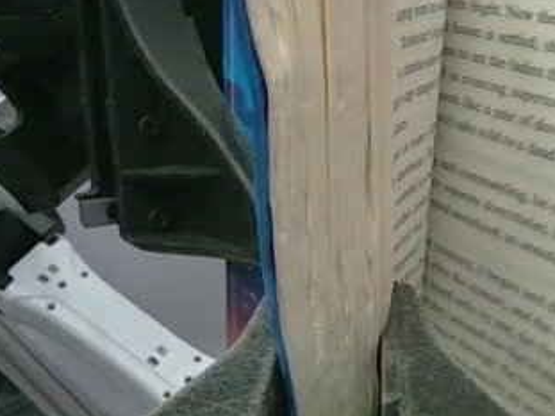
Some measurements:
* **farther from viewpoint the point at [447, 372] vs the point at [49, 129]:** The point at [49, 129].
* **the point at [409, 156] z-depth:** 5 inches.
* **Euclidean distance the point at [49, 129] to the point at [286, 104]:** 12 inches.
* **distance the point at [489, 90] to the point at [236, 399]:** 3 inches.
